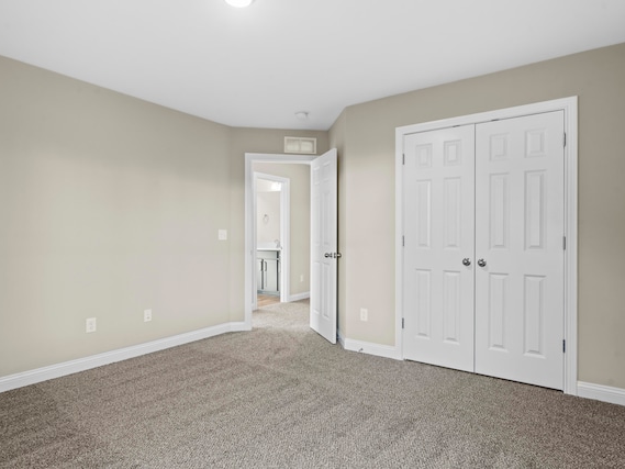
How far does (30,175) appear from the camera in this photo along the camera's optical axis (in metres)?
3.01

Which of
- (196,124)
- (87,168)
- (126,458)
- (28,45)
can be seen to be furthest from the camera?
(196,124)

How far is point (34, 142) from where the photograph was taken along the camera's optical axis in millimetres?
3038

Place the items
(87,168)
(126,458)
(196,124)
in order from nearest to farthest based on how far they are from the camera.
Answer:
(126,458), (87,168), (196,124)

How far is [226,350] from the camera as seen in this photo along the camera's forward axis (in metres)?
3.84

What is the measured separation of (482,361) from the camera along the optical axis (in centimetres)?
312

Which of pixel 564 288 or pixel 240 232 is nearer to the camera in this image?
pixel 564 288

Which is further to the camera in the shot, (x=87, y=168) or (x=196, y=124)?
(x=196, y=124)

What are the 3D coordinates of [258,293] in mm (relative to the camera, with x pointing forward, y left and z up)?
(7271, 1027, -1134)

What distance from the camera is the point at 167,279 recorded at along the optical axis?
4020 millimetres

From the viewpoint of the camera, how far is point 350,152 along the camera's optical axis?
387cm

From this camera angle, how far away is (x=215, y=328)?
14.6 ft

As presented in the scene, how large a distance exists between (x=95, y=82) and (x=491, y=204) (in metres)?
3.55

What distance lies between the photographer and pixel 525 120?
2.92m

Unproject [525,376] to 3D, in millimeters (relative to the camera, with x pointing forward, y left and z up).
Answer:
(2930, -1663, -1106)

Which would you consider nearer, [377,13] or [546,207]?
[377,13]

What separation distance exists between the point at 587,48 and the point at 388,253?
7.08ft

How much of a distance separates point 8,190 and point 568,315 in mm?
4264

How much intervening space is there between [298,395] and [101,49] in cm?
286

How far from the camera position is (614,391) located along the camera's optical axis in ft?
8.45

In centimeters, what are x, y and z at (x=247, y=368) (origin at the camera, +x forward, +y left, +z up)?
(333, 57, -117)

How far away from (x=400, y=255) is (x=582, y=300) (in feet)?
4.67

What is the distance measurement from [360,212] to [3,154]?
9.71 feet
